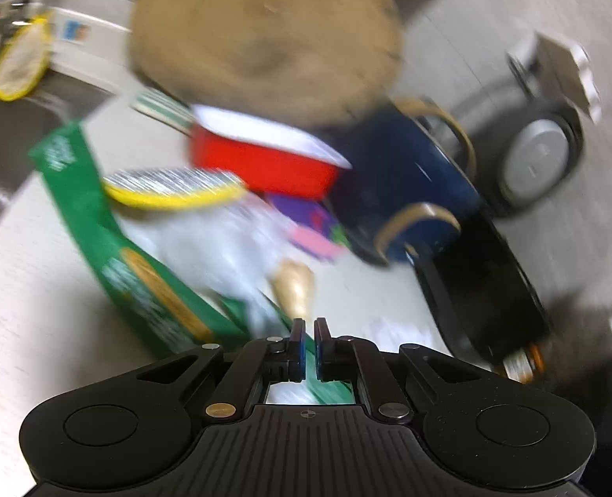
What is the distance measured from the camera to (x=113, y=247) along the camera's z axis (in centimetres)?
15.9

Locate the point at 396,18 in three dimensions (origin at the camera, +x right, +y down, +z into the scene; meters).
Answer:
(0.133, -0.343, 0.319)

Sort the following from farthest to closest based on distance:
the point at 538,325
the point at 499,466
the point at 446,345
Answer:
the point at 446,345 > the point at 538,325 > the point at 499,466

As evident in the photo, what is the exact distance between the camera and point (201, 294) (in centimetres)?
18.9

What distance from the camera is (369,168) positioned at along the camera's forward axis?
1.089 feet

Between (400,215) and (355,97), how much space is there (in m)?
0.19

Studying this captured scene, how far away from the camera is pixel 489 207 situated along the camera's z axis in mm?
548

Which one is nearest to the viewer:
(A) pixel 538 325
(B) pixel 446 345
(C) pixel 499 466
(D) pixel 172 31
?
(C) pixel 499 466

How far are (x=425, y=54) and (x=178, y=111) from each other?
16.10 inches

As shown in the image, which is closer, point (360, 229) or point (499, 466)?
point (499, 466)

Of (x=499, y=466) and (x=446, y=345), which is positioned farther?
(x=446, y=345)

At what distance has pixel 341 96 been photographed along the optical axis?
1.231 feet

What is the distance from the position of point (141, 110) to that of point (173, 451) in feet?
1.23

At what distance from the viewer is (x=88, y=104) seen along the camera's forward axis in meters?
0.27

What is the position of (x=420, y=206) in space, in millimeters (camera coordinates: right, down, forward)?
(132, -49, 319)

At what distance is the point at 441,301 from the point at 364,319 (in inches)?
7.49

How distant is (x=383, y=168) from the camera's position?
12.73 inches

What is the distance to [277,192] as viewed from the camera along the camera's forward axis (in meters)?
0.31

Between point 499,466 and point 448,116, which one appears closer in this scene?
point 499,466

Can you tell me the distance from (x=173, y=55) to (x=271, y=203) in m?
0.26

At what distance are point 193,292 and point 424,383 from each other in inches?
6.09

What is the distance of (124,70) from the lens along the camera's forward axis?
32.9cm

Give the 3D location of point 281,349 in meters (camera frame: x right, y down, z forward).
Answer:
(-0.009, 0.038, 0.104)
